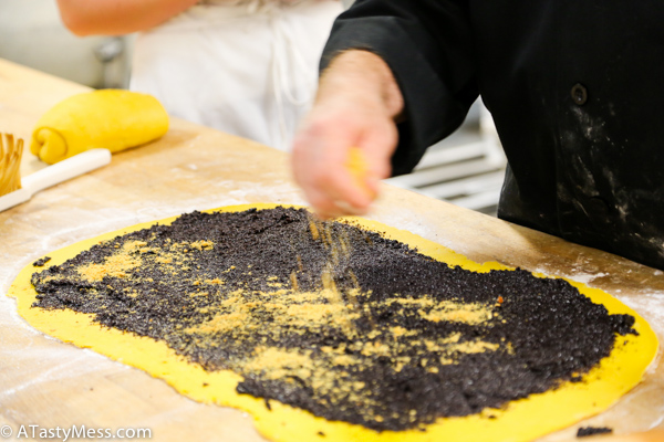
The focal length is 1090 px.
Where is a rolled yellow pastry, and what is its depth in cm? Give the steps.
Pixel: (97, 124)
Opposite edges: (32, 137), (165, 111)
Apparent size = √((165 - 32)² + (137 - 111)²) = 136 px
Actual size ≈ 15.0 cm
Distance from the camera = focal length × actual size / apparent size = 1090 × 15.0 / 136 = 120.2 cm
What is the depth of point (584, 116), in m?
0.899
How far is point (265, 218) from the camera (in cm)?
102.9
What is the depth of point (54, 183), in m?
1.150
